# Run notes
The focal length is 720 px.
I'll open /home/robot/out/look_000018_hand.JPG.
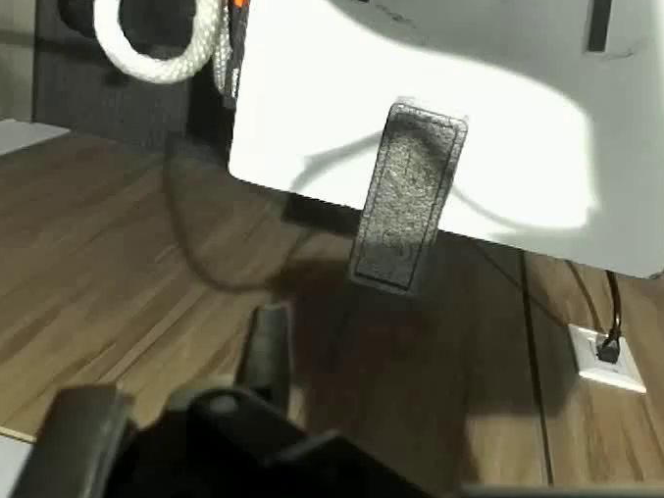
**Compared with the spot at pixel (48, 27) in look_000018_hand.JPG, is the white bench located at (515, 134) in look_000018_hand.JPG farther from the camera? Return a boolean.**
false

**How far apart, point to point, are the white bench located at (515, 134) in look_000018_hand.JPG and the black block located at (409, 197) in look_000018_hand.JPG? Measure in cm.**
7.8

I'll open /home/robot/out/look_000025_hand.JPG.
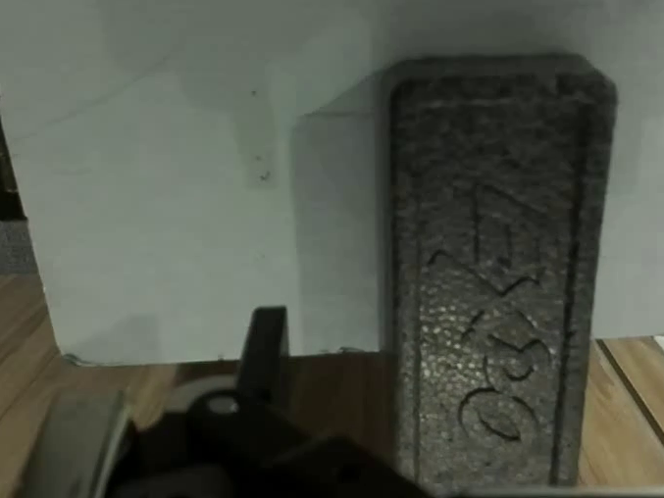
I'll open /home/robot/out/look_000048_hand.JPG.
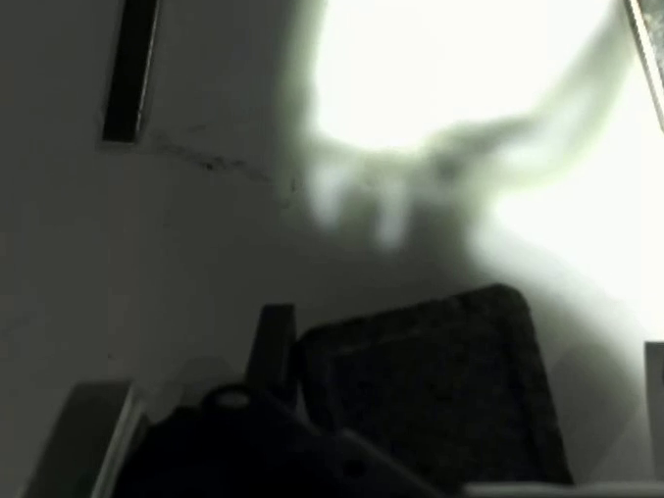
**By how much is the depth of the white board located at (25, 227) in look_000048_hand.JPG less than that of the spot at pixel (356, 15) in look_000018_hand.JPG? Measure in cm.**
25.8

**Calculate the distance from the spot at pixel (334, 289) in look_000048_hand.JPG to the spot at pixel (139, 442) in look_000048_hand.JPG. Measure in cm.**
8.1

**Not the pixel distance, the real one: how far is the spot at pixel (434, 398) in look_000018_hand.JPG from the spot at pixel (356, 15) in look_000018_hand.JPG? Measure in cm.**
47.1

